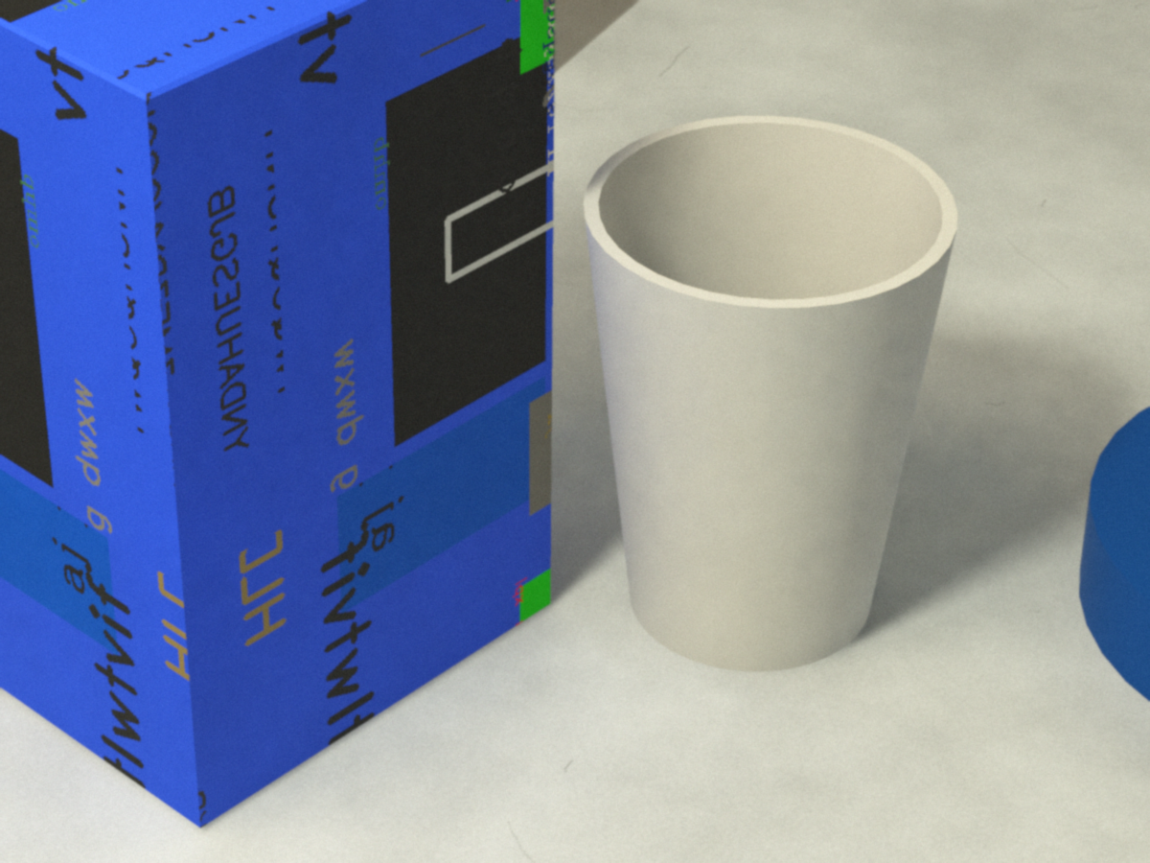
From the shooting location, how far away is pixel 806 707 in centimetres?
67.1

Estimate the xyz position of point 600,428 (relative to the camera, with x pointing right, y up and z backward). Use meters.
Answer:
(0.006, 0.001, -0.754)

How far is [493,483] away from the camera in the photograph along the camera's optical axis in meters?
0.66

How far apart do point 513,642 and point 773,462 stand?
3.17 inches

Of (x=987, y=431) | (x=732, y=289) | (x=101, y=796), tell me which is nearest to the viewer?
(x=101, y=796)

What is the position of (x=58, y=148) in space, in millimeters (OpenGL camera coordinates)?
(-91, 50, -568)

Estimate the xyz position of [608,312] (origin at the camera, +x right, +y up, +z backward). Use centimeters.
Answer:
(0.7, 2.4, -64.2)

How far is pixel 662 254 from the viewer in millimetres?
680

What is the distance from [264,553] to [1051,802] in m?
0.17

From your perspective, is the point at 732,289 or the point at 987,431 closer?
the point at 732,289

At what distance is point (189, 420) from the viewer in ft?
1.92

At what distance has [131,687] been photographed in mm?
632

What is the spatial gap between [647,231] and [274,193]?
11.9 cm

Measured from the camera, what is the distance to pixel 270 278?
58.5cm

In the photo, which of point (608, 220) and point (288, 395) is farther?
point (608, 220)

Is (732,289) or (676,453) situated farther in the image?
(732,289)

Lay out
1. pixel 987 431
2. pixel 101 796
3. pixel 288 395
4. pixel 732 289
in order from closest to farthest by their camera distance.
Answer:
pixel 288 395, pixel 101 796, pixel 732 289, pixel 987 431

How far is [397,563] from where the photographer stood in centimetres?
65.0

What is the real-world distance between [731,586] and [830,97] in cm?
25.8

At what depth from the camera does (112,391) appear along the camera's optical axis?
0.59m

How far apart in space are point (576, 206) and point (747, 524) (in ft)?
0.67

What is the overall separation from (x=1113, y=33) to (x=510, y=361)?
332 mm

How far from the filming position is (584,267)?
0.81 meters
